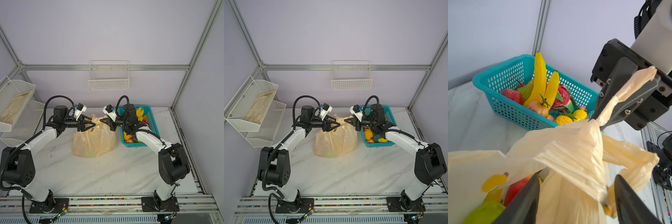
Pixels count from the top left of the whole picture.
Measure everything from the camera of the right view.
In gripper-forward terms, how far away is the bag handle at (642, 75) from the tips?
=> 5.0 cm along the approach axis.
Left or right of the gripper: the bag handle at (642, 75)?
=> Should be right.
